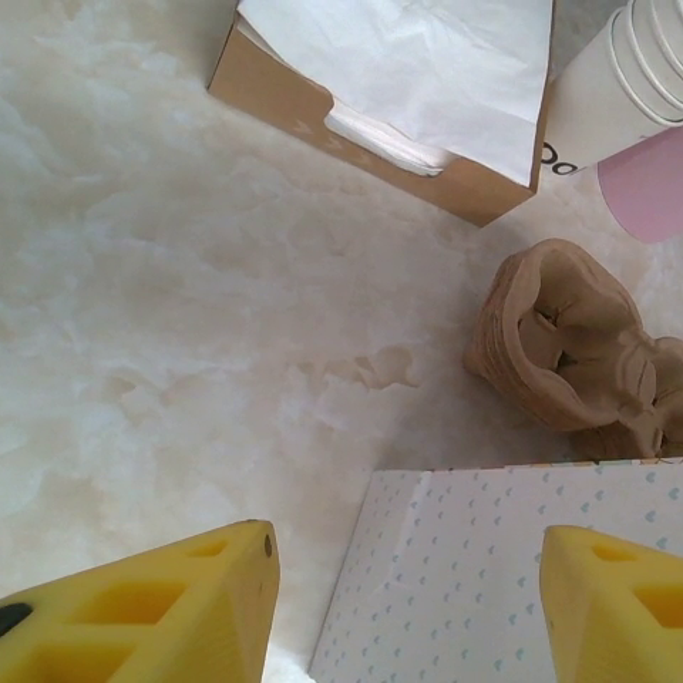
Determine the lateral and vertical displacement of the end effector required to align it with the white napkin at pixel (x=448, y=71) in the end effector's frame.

Move 1.0in to the right and 2.9in up.

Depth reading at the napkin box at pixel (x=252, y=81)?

Maybe 12.2in.

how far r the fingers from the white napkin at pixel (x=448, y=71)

About 13.7in straight-line.

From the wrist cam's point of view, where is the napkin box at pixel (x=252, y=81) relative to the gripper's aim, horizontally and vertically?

Slide 3.5in to the left and 2.7in up.

